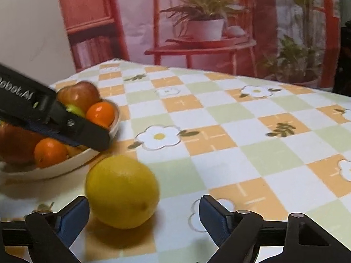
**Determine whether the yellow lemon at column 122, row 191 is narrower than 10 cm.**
yes

